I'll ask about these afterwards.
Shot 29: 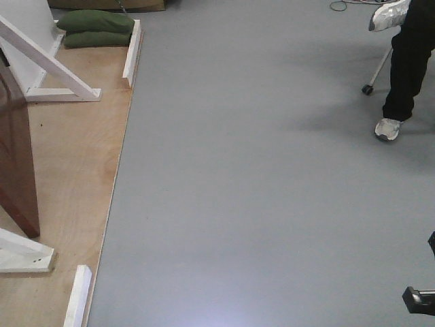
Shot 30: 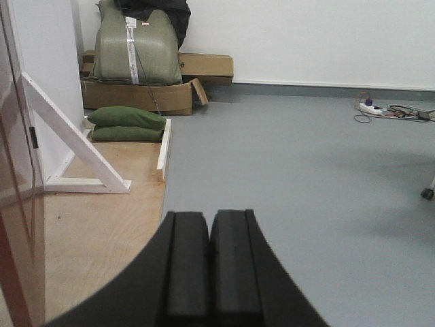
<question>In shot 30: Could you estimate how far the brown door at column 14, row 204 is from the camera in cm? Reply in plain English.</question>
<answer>I'd estimate 83 centimeters.</answer>
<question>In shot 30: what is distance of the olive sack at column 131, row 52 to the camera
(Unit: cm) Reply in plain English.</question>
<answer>Estimated at 236 centimeters.</answer>
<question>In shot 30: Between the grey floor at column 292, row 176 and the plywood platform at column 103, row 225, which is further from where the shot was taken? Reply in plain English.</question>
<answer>The more distant is the grey floor.</answer>
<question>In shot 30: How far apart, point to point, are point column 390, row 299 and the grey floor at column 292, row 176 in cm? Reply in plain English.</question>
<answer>I get 81 centimeters.</answer>
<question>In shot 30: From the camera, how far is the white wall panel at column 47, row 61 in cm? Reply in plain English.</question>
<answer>Roughly 160 centimeters from the viewpoint.</answer>
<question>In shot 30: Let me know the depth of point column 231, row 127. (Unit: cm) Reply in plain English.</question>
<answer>The depth is 245 centimeters.</answer>
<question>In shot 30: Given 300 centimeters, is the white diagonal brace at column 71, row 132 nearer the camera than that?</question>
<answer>Yes</answer>
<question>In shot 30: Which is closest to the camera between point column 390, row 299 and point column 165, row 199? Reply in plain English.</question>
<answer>The nearer one is point column 390, row 299.</answer>
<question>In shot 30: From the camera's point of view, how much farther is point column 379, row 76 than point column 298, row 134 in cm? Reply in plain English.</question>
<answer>Point column 379, row 76 is farther by 69 centimeters.</answer>
